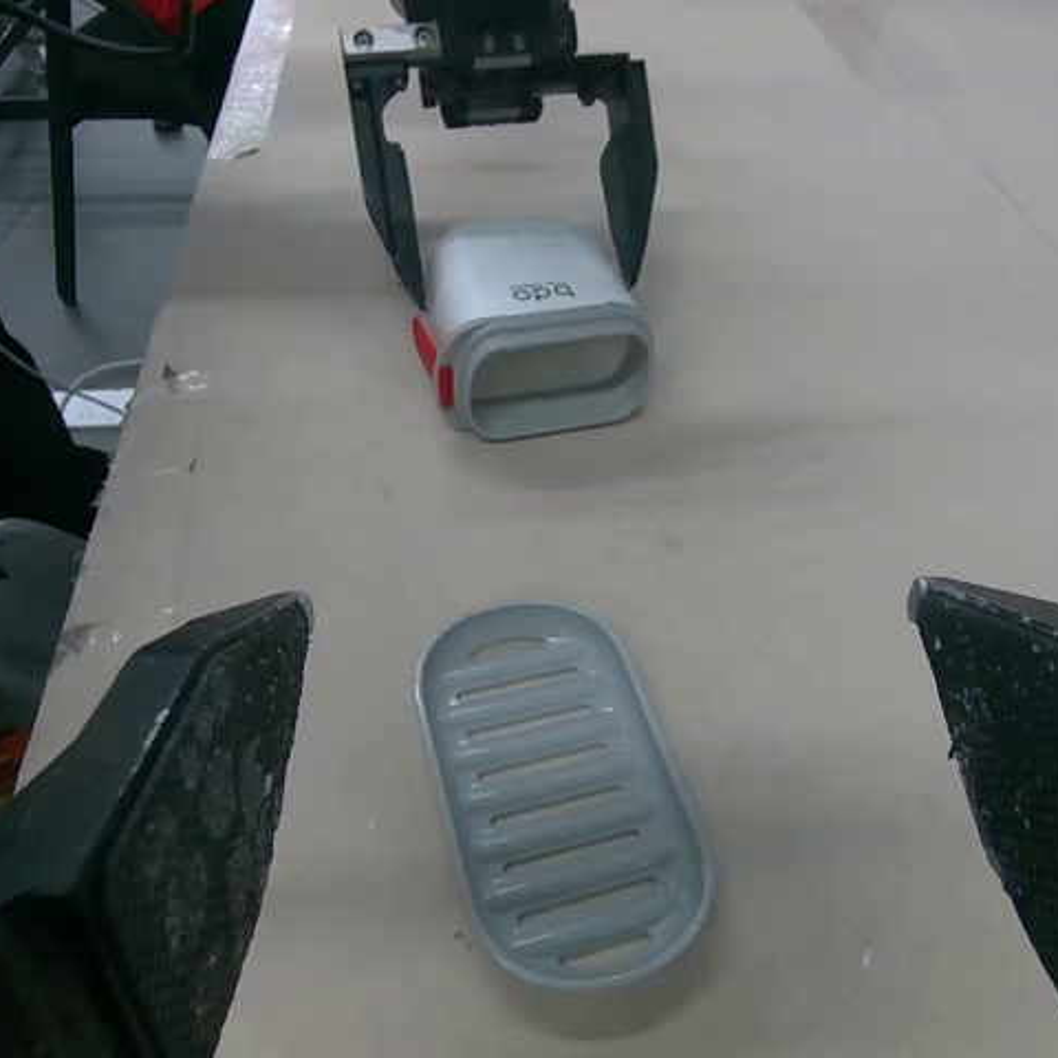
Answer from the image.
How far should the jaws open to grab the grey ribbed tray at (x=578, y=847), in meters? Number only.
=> 0.056
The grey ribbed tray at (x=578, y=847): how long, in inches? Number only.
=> 3.9
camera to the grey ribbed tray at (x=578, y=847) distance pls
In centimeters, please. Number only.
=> 20.2
